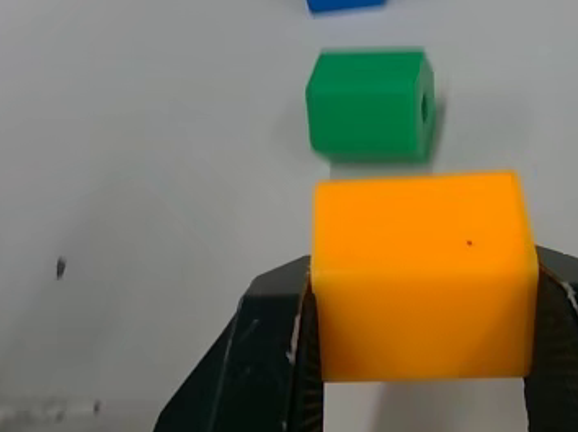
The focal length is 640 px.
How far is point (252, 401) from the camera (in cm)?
6.4
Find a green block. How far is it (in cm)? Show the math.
Location: (371, 96)
Endpoints: (307, 105), (435, 105)
Size in the image = 435 − 307 = 128 px
Real size ≈ 3.6 cm
Depth = focal length × real size ÷ size in the image = 640 × 3.6 ÷ 128 = 18.0 cm
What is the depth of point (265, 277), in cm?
8.7
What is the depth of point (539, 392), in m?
0.08
